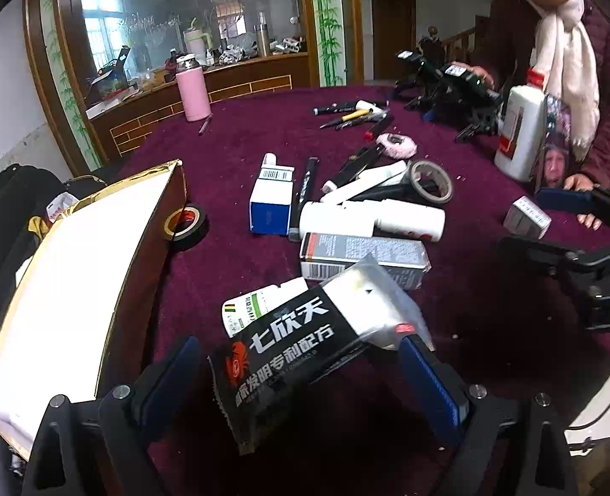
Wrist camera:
Q1. How far away from the viewer does point (x=255, y=458) sit in cm? Round it. Say it as you would aloud.
A1. Twelve centimetres.

Q2. If you stretched a string from point (x=324, y=44) straight to point (x=478, y=313), how long would it be in cm? Round it. Say it as you would aloud.
A2. One hundred fifty-one centimetres.

Q3. Need depth of point (x=378, y=333) from the camera. Use cm. Round it. Say it as you would aloud.
A3. Eleven centimetres.

Q4. Verify: point (x=478, y=313) has smaller depth from the camera than point (x=124, y=387). Write 1 for yes and 0 for no.
A4. 0

Q5. How far is point (x=350, y=258) from point (x=124, y=387) in cm? Round it. Say it as you would aloud.
A5. Sixteen centimetres.

Q6. Less than 40 centimetres between the lens and point (x=259, y=74)? Write 1 for yes and 0 for no.
A6. 0

Q7. Compute the norm of the vector from point (x=255, y=458) to point (x=259, y=74). Use cm. Round it. Say it as you would aloud.
A7. One hundred thirty-five centimetres.

Q8. Is point (x=350, y=258) nearer to the camera than point (x=324, y=44), or the other way round?
A8. Point (x=350, y=258).

